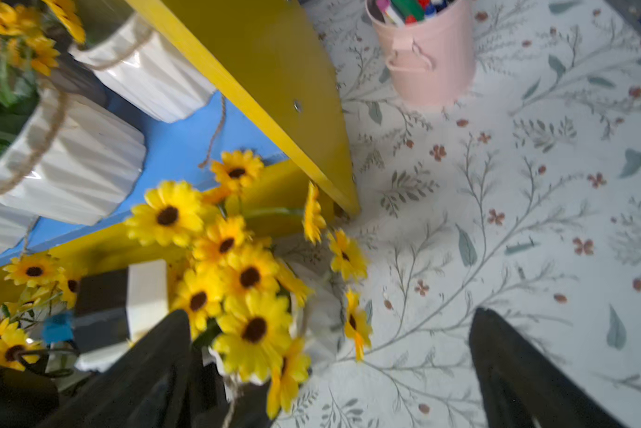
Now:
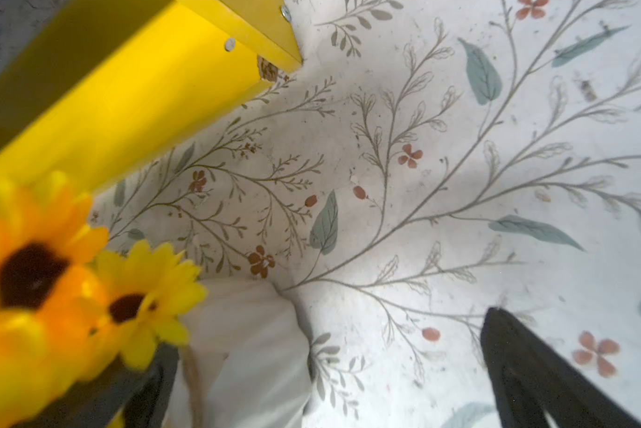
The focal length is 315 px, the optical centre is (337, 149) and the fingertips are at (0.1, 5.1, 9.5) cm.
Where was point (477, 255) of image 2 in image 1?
[456, 359]
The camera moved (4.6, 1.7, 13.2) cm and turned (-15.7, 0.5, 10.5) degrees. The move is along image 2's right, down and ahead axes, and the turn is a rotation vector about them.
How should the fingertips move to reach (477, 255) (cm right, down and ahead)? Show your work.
Match in image 1: (456, 359)
Lens distortion: small, but non-square pixels can throw off triangulation
Estimated depth ≈ 14.7 cm
Right of the camera ≈ 6.5 cm
Down from the camera ≈ 4.6 cm
Offset = (right, down, depth) - fingertips = (6.5, 4.6, 14.7) - (0.1, 5.1, 9.5) = (6.4, -0.5, 5.2) cm
If I closed now, would that point be between the fingertips? no
